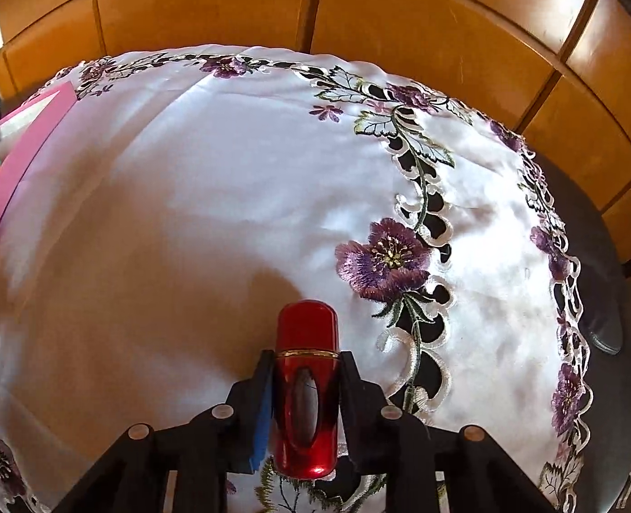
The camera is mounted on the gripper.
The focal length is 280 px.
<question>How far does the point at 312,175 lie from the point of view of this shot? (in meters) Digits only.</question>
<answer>0.181</answer>
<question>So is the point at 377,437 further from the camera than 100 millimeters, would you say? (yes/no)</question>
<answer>no</answer>
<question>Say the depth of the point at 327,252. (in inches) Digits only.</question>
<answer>6.0</answer>
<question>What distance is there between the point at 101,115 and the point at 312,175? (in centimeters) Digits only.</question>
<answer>22.2</answer>
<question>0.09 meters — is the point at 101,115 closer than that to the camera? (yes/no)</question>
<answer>no</answer>
